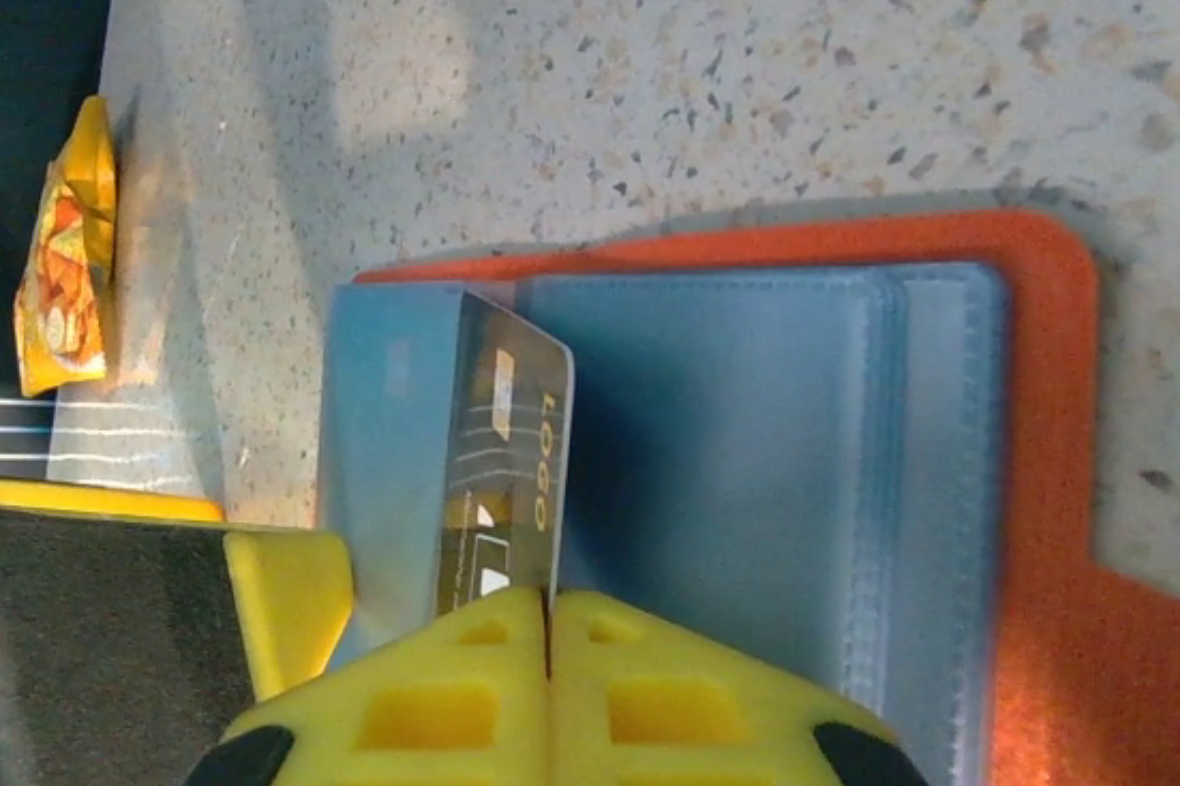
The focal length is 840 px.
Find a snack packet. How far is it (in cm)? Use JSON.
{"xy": [65, 264], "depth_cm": 37.7}
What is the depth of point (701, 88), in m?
0.11
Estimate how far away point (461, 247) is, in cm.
15.5
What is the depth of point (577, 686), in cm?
6.9
